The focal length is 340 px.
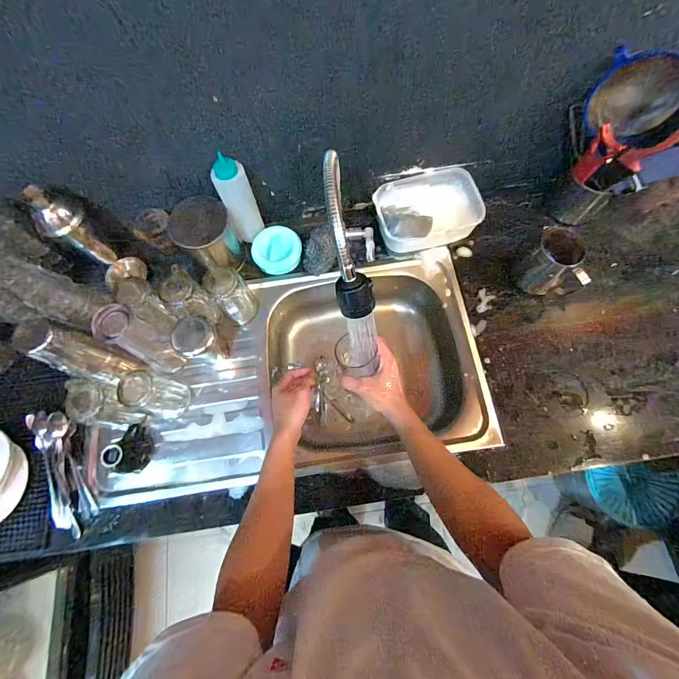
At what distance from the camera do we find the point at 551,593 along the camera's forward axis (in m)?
0.299

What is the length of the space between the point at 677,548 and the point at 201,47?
6.278 feet

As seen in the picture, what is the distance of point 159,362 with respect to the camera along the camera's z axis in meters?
0.647

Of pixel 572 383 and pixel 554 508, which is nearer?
pixel 572 383

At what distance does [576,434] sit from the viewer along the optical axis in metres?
0.602

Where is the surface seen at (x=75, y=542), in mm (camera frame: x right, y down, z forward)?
(-442, 341, 573)

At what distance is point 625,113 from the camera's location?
1.916ft

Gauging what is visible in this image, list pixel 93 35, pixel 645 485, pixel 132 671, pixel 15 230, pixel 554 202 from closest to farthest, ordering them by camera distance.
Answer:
pixel 132 671 < pixel 93 35 < pixel 15 230 < pixel 554 202 < pixel 645 485

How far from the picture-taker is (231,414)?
2.086 ft

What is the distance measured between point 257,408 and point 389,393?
26.5 centimetres

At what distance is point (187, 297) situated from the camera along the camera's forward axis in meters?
0.610

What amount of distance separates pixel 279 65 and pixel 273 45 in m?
0.028

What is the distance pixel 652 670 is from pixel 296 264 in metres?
0.681

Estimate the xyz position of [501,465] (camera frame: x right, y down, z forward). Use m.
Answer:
(0.282, 0.220, 0.594)

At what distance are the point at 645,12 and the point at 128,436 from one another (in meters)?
1.049

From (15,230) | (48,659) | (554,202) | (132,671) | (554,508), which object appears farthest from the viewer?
(554,508)

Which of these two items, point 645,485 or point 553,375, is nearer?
point 553,375

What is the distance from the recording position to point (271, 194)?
28.15 inches

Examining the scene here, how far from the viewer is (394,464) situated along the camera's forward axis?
2.005 ft

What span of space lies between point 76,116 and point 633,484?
186.2cm

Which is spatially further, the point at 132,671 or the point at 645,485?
the point at 645,485

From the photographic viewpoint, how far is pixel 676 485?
3.660 feet

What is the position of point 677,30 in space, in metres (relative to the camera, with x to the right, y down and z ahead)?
(0.499, -0.456, 0.504)
